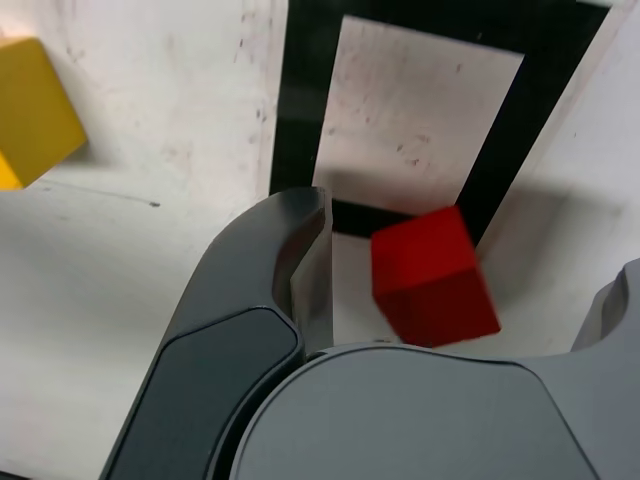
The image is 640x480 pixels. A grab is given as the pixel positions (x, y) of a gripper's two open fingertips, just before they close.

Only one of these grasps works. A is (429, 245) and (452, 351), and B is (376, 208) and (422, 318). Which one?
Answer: B

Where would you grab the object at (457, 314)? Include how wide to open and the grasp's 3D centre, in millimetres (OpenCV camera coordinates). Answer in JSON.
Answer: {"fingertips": [[356, 276], [511, 251]], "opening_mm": 65, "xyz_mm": [49, 10, 168]}

